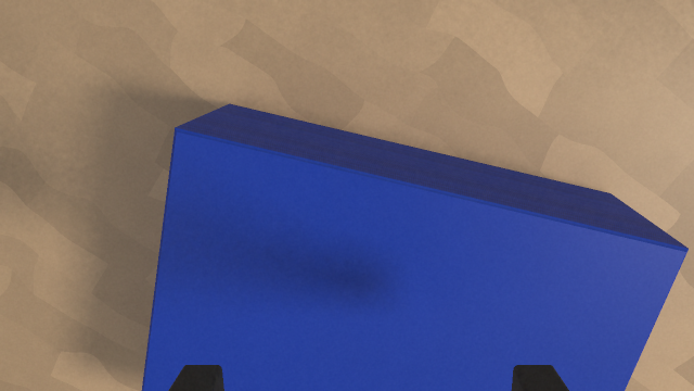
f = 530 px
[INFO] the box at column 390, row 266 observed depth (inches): 5.3
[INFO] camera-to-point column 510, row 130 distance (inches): 6.8
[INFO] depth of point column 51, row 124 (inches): 7.2
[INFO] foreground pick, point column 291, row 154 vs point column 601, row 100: point column 291, row 154
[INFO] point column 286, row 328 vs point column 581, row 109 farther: point column 581, row 109
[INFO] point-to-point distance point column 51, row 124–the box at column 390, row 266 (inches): 5.1
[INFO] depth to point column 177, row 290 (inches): 5.6
